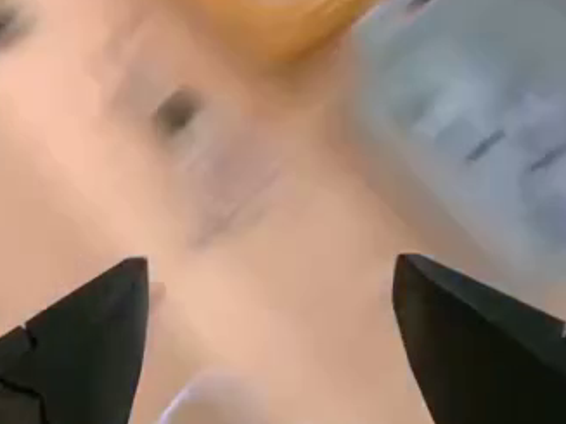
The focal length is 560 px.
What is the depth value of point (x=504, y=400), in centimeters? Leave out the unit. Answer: 7.7
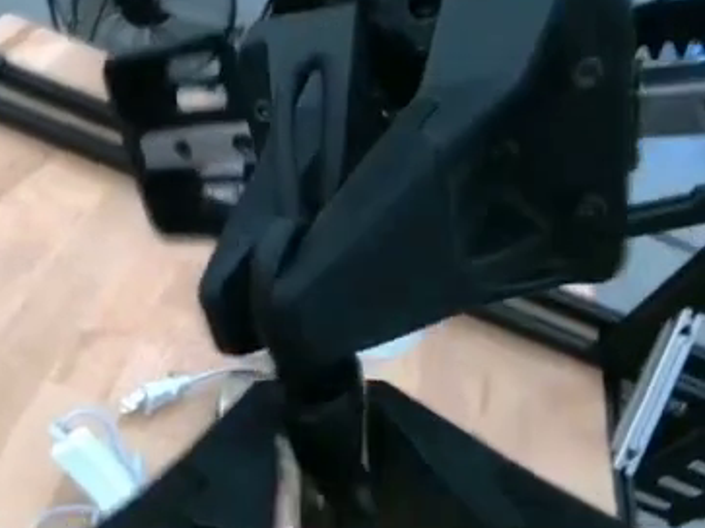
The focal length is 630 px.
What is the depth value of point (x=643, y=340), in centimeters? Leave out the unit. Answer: 62.7
